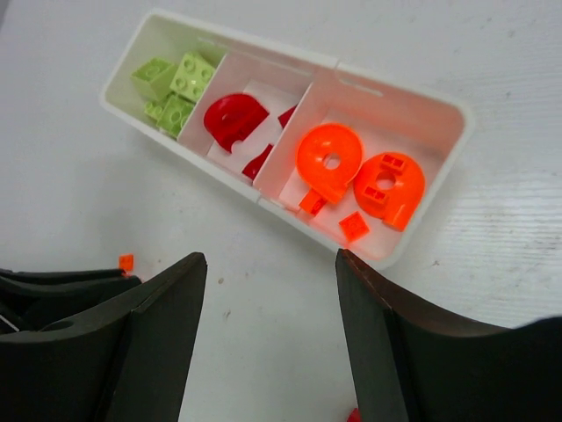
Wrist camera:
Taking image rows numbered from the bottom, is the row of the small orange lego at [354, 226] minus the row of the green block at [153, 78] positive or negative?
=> Negative
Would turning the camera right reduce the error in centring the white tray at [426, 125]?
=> Yes
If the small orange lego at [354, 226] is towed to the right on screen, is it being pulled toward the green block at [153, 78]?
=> No
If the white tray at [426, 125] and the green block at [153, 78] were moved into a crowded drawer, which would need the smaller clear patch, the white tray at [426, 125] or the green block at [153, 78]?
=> The green block
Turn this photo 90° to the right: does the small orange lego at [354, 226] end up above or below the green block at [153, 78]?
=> Below
